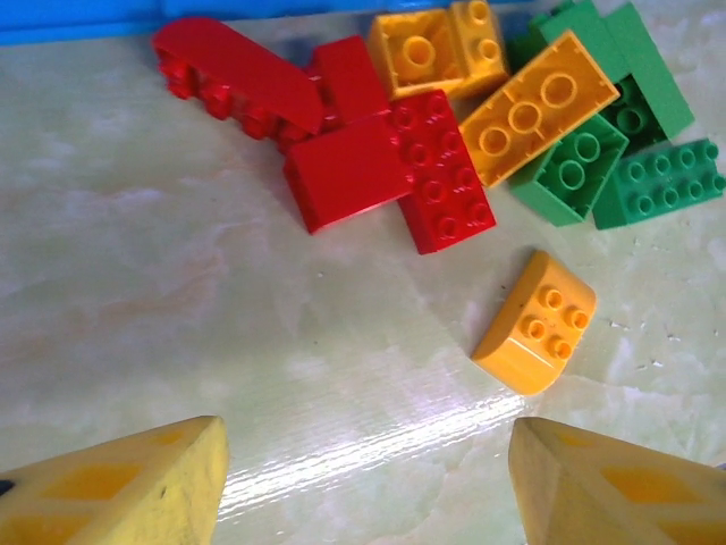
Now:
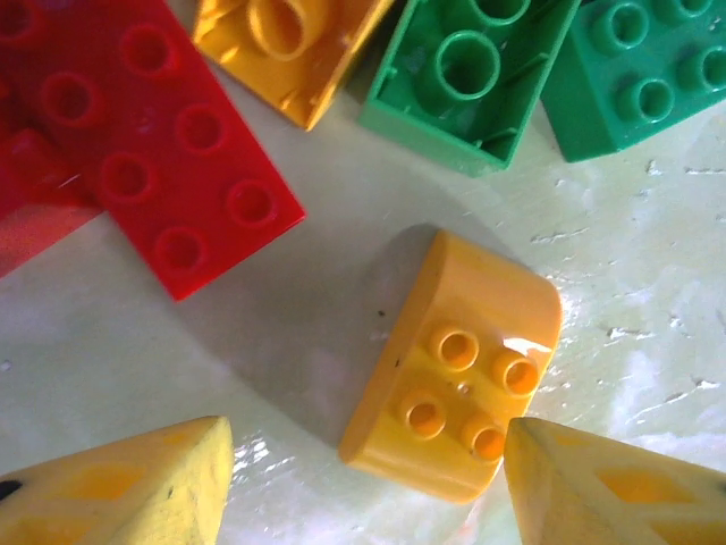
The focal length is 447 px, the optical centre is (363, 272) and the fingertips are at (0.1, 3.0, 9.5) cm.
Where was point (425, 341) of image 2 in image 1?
[539, 294]
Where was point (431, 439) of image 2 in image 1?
[538, 341]
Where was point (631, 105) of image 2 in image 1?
[635, 205]
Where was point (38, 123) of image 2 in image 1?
[405, 162]
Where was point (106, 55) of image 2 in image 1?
[436, 140]
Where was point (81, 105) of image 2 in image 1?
[423, 158]
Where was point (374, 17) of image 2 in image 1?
[544, 147]
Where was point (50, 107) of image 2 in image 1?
[412, 156]
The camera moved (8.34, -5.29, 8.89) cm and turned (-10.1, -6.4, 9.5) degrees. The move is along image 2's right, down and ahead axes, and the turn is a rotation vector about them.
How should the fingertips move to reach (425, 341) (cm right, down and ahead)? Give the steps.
Match in image 1: (539, 294)
Lens distortion: small
With the camera's turn undone = (539, 294) rotated by (10.1, 6.4, -9.5) degrees = (597, 178)
Parallax in x = 597 - 425 = 172 px
Pixels from centre = 597 - 363 = 234 px
Depth = (focal length * move right - pixels from centre * move ahead) / parallax = (447 * 8.34 - 234 * 8.89) / 172 = (3727.98 - 2080.26) / 172 = 1647.72 / 172 = 9.6 cm
Right of the camera = (x - centre x) * depth / focal length = (425 - 363) * 9.6 / 447 = 1.3 cm
Down from the camera = (y - centre y) * depth / focal length = (341 - 272) * 9.6 / 447 = 1.5 cm
From the fingertips = (right, down, depth) - fingertips = (1.3, 1.5, 9.6) - (0.1, 3.0, 9.5) = (1.2, -1.5, 0.1) cm
Between the fingers? maybe
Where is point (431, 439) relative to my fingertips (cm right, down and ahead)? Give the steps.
Match in image 1: (538, 341)
Lens distortion: small
With the camera's turn undone = (538, 341) rotated by (10.1, 6.4, -9.5) degrees = (600, 228)
Parallax in y = 228 - 439 = -211 px
Pixels from centre = 228 - 272 = -44 px
Depth = (focal length * move down - pixels from centre * move ahead) / parallax = (447 * (-5.29) - (-44) * 8.89) / (-211) = (-2364.63 - (-391.16)) / (-211) = -1973.47 / (-211) = 9.4 cm
Right of the camera = (x - centre x) * depth / focal length = (431 - 363) * 9.4 / 447 = 1.4 cm
Down from the camera = (y - centre y) * depth / focal length = (439 - 272) * 9.4 / 447 = 3.5 cm
From the fingertips = (right, down, depth) - fingertips = (1.4, 3.5, 9.4) - (0.1, 3.0, 9.5) = (1.3, 0.5, -0.1) cm
Between the fingers? yes
